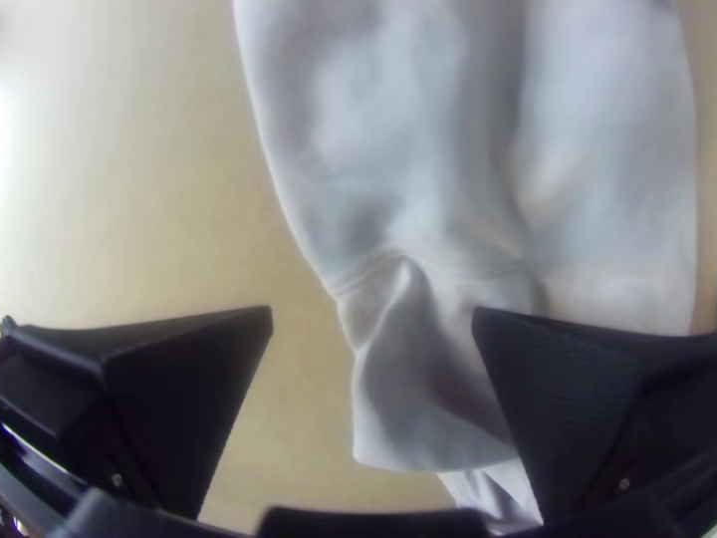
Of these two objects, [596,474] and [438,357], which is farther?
[438,357]

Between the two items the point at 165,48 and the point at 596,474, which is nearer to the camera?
the point at 596,474

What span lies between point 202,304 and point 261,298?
0.101 feet

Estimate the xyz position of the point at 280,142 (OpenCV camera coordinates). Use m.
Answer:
(-0.026, -0.041, 0.105)

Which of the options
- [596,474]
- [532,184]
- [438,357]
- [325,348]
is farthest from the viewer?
[325,348]

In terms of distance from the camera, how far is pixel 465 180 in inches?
4.15

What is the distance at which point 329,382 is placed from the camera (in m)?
0.157

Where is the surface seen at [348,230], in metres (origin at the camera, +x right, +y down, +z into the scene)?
(-0.003, -0.013, 0.113)

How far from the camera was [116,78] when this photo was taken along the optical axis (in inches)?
4.54

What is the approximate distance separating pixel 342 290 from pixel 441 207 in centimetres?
4.5

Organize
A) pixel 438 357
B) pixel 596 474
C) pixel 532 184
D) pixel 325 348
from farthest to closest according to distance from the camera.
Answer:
pixel 325 348
pixel 438 357
pixel 532 184
pixel 596 474

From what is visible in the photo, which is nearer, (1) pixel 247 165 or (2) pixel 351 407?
(1) pixel 247 165

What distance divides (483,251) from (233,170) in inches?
3.94

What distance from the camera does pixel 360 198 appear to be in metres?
0.109

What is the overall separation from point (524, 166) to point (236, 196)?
0.110m

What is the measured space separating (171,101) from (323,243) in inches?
3.68

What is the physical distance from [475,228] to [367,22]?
0.079 meters

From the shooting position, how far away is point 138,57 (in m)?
0.112

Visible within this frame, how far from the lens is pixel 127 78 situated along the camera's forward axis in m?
0.115

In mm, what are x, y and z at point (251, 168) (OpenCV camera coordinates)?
(-43, -39, 127)

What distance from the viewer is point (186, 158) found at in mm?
127

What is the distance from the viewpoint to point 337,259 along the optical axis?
117 millimetres

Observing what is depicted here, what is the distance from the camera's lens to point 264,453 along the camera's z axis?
6.98 inches
